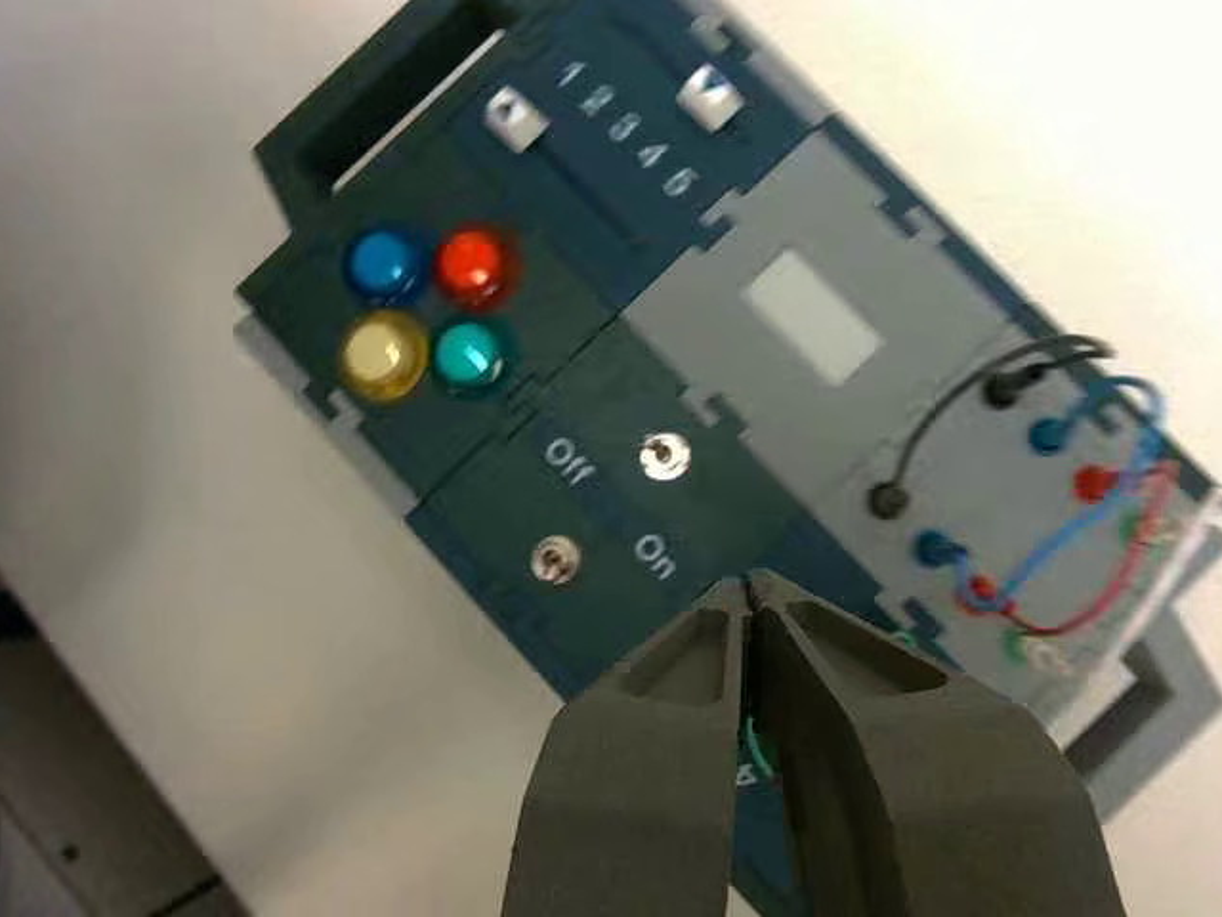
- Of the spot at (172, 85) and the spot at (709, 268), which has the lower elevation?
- the spot at (172, 85)
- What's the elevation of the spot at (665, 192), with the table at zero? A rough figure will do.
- roughly 9 centimetres
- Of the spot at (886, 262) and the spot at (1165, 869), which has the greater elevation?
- the spot at (886, 262)
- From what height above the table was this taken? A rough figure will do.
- roughly 38 centimetres
